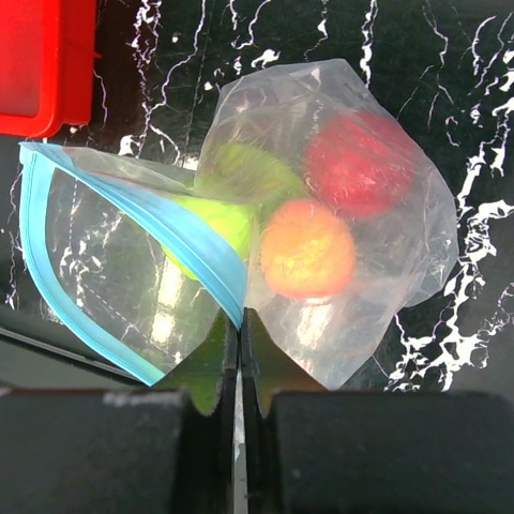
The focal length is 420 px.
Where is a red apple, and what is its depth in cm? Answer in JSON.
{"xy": [360, 160], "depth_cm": 31.4}
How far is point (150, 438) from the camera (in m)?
0.03
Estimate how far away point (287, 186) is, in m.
0.32
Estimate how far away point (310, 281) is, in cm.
29.7
